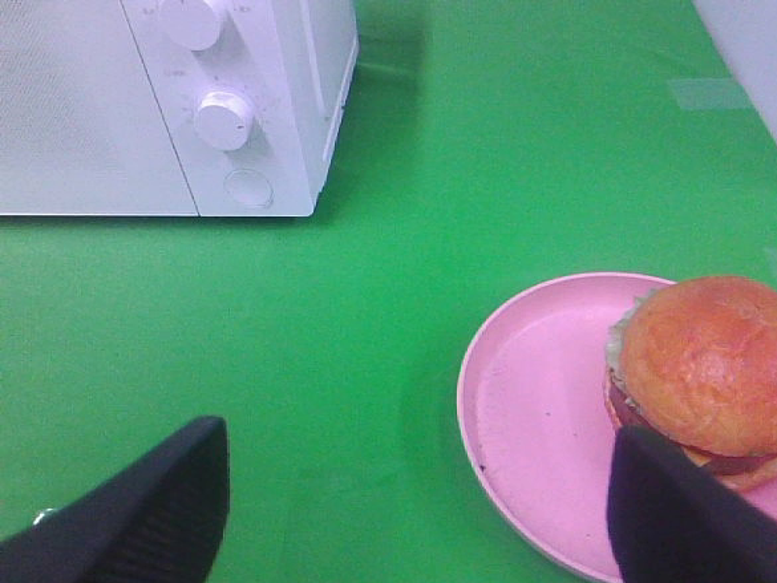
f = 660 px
Input: Tell me whether the burger seen at [717, 365] is left or right of the end effector.
Output: Right
Input: How much reach is still needed along the approach axis to get level with the burger seen at [717, 365]? No need to be exact.
Output: 0.17 m
Input: Project the fingertip-to-pink plate seen at [531, 413] vector onto the approach axis: how long is it? No need to be exact.
Output: 0.25 m
Input: Camera view: the pink plate seen at [531, 413] left or right of the gripper?
Output: Right
